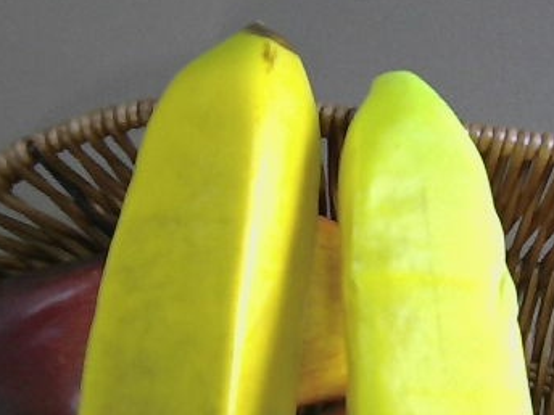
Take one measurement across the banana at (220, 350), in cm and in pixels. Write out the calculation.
True size ≈ 4.0 cm
Opposite edges: (89, 345), (296, 354)
Apparent size = √((296 − 89)² + (354 − 345)²) = 207 px
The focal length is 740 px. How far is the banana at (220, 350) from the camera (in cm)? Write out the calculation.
Depth = focal length × true size ÷ apparent size = 740 × 4.0 ÷ 207 = 14.3 cm
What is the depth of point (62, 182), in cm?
19.9
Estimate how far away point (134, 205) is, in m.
0.15
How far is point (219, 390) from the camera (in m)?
0.14
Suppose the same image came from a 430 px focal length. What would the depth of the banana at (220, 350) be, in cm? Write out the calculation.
Depth = focal length × true size ÷ apparent size = 430 × 4.0 ÷ 207 = 8.3 cm
